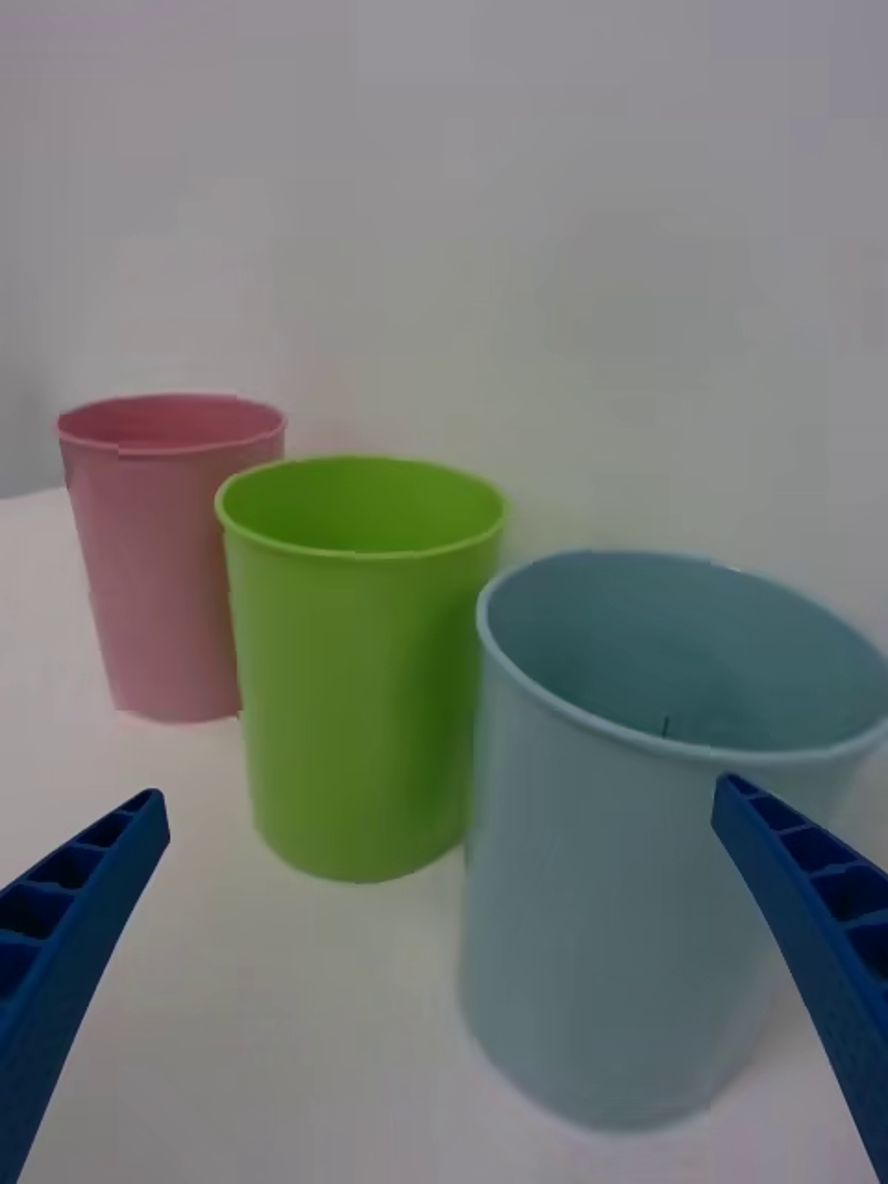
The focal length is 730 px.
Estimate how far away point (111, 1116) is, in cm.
32.3
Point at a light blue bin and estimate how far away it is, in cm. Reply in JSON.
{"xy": [602, 935], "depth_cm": 27.7}
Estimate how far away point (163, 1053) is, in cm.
34.9
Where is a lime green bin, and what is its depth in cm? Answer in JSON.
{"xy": [356, 648], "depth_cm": 36.8}
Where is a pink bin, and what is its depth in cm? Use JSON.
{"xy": [143, 491], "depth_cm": 48.1}
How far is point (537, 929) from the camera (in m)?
0.30
